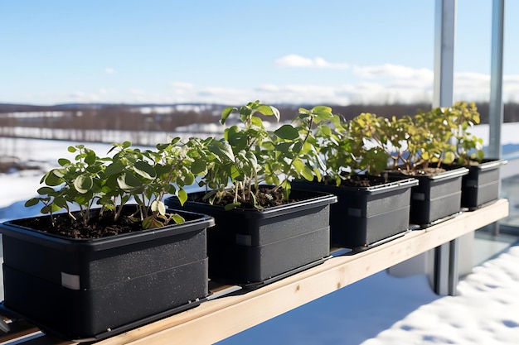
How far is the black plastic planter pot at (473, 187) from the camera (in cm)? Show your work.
Edges: (447, 165), (502, 165)
Real size ~ 23.6 cm
Size in pixels = 502 - 447 = 55 px
Focal length ~ 520 px
Depth = focal length * real size / size in pixels = 520 * 23.6 / 55 = 223.1 cm
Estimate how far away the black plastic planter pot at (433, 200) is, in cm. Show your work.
Edges: (389, 172), (468, 172)
Real size ~ 28.6 cm
Size in pixels = 468 - 389 = 79 px
Depth = focal length * real size / size in pixels = 520 * 28.6 / 79 = 188.3 cm
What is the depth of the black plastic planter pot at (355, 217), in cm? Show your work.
Edges: (291, 185), (418, 183)
Real size ~ 38.1 cm
Size in pixels = sqrt((418 - 291)**2 + (185 - 183)**2) = 127 px
Depth = focal length * real size / size in pixels = 520 * 38.1 / 127 = 156.0 cm
